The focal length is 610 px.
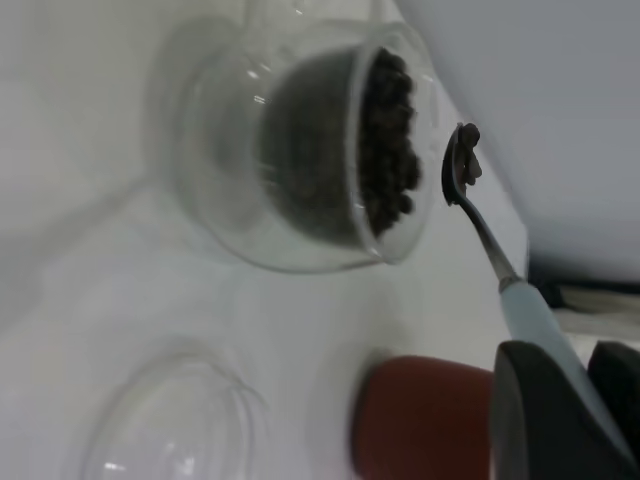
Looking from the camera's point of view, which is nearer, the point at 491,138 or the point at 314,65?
the point at 314,65

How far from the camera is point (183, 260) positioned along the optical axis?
240 millimetres

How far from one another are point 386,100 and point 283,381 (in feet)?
0.506

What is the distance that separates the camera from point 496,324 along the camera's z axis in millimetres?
736

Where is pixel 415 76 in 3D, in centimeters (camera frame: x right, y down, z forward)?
(3.4, -6.6, 23.8)

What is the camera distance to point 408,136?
24.0cm

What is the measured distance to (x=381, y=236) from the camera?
0.746 ft

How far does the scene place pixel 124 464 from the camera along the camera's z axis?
0.218 m

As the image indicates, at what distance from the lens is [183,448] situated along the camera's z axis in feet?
0.800

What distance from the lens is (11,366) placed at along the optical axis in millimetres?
179

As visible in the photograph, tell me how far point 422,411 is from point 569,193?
0.537 m

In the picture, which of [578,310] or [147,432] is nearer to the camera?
[147,432]

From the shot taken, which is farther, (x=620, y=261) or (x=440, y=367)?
(x=620, y=261)

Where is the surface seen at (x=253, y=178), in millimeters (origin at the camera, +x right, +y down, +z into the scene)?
(-33, -31, 274)

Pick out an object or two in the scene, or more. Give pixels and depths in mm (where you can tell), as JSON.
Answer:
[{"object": "coffee cup", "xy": [300, 151], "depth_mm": 209}, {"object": "blue spoon", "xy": [500, 265]}]

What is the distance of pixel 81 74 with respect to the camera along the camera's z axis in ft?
0.640

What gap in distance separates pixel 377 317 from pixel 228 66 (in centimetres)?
21.0

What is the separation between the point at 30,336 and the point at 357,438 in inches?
9.31
